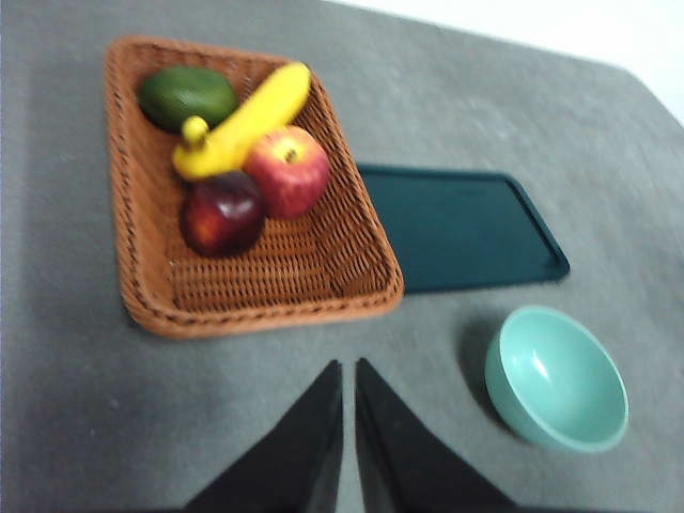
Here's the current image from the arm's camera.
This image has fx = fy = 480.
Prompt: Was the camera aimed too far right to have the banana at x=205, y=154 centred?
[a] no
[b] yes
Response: b

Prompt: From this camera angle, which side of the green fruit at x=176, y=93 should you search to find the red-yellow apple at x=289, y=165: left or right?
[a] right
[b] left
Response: a

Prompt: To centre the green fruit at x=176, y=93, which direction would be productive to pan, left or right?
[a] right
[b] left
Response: b

